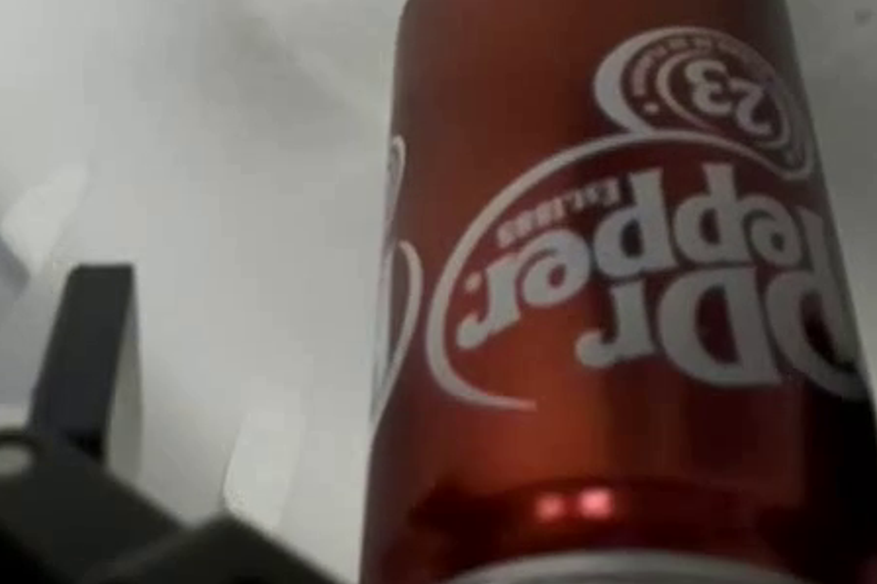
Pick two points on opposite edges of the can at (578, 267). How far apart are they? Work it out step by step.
True size ~ 5.0 cm
Opposite edges: (383, 279), (836, 253)
Size in the image = sqrt((836 - 383)**2 + (279 - 253)**2) = 454 px
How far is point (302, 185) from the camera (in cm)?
24.5
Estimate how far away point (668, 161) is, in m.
0.158
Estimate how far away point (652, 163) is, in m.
0.158
